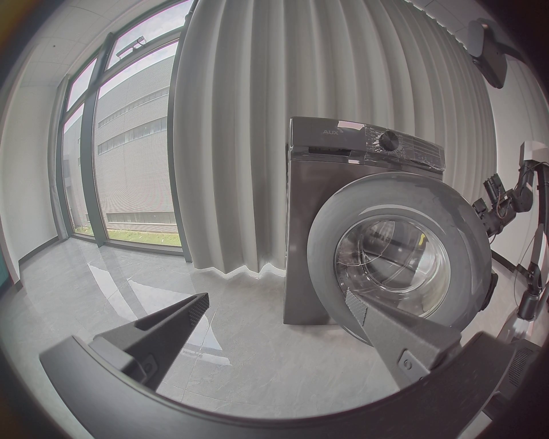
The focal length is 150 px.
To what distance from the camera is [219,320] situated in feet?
2.092

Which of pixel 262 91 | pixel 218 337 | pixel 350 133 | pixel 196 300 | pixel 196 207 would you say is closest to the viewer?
pixel 196 300

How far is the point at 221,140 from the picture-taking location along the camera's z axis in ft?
2.393

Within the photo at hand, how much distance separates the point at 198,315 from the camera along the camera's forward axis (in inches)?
3.25

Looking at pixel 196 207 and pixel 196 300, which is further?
pixel 196 207

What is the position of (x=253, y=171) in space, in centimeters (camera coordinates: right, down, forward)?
(-10.8, -25.8, 76.5)

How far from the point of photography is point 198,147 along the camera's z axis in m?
0.754

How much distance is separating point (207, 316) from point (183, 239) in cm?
61.8

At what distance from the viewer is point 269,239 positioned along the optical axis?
37.56 inches

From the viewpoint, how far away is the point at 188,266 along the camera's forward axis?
104.7cm

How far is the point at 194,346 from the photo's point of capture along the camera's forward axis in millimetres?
481

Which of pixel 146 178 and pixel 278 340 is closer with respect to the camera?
pixel 278 340

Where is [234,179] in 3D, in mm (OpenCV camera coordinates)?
(-227, -228, 824)

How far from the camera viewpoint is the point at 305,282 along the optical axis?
0.522m

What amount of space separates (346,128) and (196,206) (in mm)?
876

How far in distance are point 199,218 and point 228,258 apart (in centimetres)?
32.2

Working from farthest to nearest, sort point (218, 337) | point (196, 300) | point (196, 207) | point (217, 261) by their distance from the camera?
point (217, 261) → point (196, 207) → point (218, 337) → point (196, 300)

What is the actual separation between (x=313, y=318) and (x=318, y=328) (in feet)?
0.275

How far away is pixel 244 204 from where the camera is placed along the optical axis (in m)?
0.842

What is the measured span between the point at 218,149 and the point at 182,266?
92.8cm

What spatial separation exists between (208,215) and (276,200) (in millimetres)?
428

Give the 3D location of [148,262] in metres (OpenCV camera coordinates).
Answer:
(-1.100, 0.380, 1.034)

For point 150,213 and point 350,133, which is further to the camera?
point 150,213
